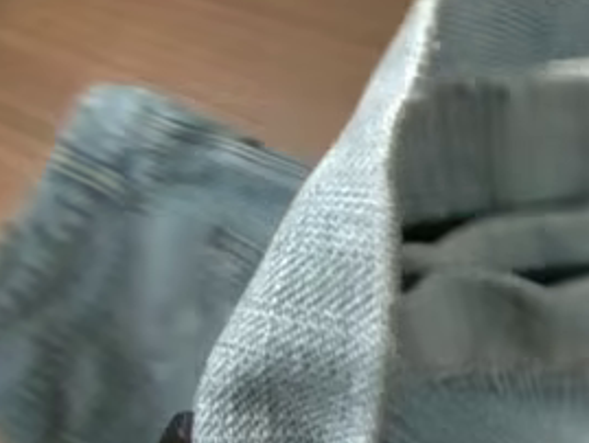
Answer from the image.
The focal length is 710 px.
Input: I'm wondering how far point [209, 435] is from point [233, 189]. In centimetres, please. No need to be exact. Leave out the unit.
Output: 27
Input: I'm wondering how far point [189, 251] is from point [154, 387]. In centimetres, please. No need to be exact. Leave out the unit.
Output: 6
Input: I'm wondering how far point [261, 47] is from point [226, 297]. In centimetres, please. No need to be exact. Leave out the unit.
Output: 18
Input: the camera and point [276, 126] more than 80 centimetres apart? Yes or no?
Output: No
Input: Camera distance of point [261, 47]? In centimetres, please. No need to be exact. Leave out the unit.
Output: 44
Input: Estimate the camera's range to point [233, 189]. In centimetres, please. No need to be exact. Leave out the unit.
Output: 35
